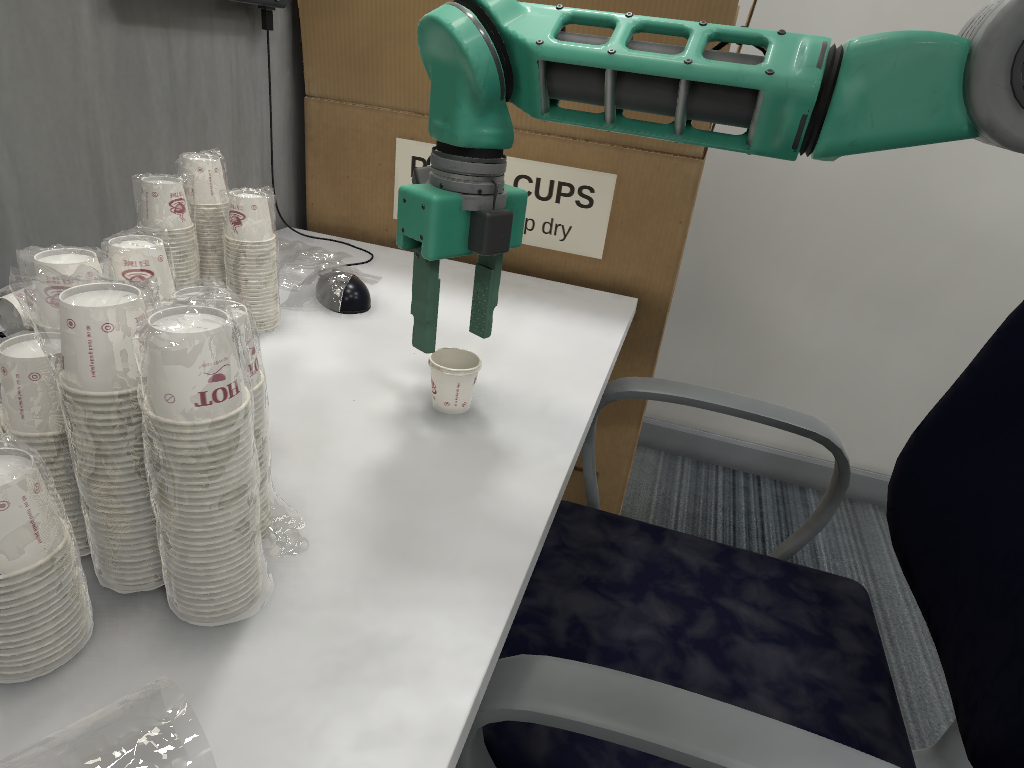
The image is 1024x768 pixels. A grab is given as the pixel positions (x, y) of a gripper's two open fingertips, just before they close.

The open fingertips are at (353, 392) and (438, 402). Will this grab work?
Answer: No

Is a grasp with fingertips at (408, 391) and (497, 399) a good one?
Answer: Yes

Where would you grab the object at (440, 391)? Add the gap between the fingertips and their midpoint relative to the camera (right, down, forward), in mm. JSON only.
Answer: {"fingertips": [[410, 391], [493, 399]], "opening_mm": 79, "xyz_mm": [-57, 11, 632]}

